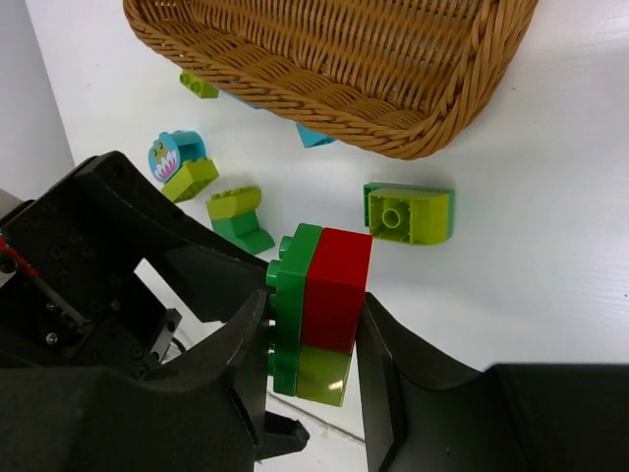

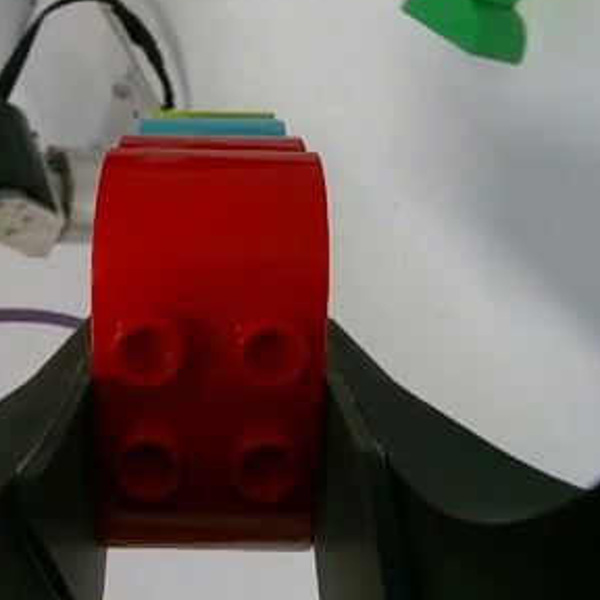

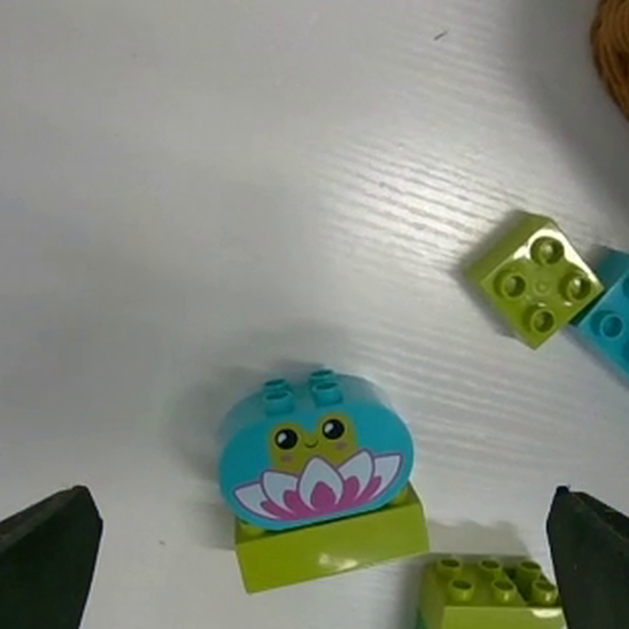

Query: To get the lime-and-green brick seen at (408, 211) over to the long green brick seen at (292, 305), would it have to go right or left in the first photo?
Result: left
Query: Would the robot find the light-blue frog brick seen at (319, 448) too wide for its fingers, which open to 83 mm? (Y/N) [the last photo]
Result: N
